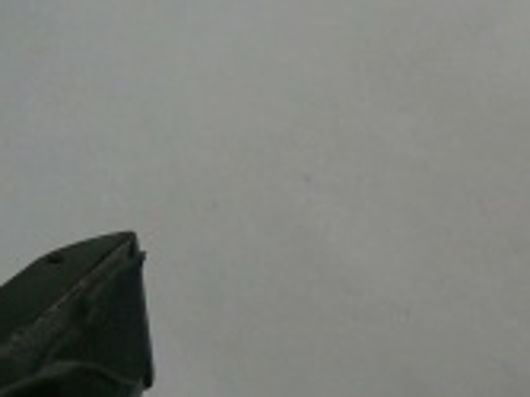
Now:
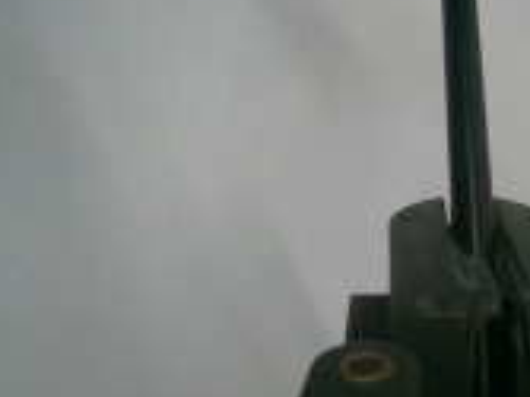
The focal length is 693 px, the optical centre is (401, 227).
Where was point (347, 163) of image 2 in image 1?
[34, 33]
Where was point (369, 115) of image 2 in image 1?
out of view
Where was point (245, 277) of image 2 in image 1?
out of view
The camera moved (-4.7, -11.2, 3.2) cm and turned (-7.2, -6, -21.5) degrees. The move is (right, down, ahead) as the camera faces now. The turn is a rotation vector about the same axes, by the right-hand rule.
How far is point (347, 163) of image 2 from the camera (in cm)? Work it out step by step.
Same point in image 1: (34, 33)
Lens distortion: small
Without the rotation = (34, 33) rotated by (7.2, 6, 21.5) degrees = (216, -164)
Shift in y = -164 − 163 = -327 px
Pixels from centre = -164 − 227 = -391 px
Depth = (focal length × move down − pixels from centre × move ahead) ÷ shift = (693 × (-11.2) − (-391) × 3.2) ÷ (-327) = (-7761.6 − (-1251.2)) ÷ (-327) = -6510.4 ÷ (-327) = 19.9 cm
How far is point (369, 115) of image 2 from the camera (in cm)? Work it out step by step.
Same point in image 1: out of view, so can't triangulate
Depth ≈ 20.5 cm
